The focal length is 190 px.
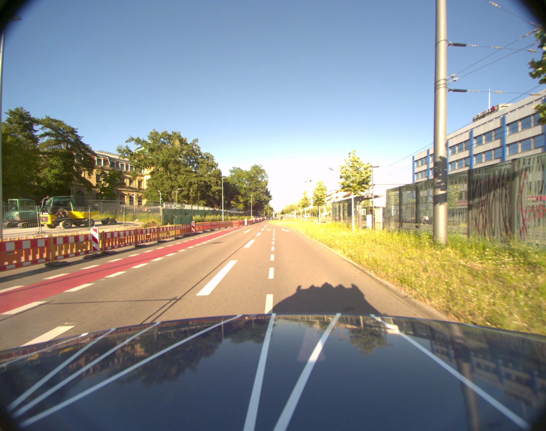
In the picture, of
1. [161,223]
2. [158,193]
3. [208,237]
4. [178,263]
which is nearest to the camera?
[178,263]

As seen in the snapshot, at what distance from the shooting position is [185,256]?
872cm

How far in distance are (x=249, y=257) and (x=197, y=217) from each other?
2241 centimetres

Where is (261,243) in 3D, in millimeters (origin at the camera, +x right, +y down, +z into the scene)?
(-756, 1600, 11701)

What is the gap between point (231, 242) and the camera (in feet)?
41.7

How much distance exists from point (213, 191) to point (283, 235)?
154 ft

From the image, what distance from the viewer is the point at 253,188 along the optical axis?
238 ft

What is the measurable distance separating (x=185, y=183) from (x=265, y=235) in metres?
33.4

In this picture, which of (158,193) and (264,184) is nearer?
(158,193)

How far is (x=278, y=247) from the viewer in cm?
1027

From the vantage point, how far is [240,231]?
21.4 m

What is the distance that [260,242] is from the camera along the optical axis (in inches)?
490

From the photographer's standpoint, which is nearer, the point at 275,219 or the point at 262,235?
the point at 262,235

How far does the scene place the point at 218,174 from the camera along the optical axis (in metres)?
50.5

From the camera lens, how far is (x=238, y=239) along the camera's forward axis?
14213 mm

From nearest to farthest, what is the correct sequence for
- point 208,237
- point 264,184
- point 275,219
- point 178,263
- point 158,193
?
1. point 178,263
2. point 208,237
3. point 275,219
4. point 158,193
5. point 264,184

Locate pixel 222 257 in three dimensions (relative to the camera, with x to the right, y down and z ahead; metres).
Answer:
(-2.20, 1.69, 8.11)

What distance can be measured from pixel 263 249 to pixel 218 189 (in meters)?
42.0

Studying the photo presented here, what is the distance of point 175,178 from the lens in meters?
45.7

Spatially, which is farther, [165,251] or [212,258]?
[165,251]

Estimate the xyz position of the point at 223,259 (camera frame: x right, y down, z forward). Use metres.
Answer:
(-2.08, 1.70, 7.86)

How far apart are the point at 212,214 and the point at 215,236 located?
2110cm

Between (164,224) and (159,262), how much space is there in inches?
588
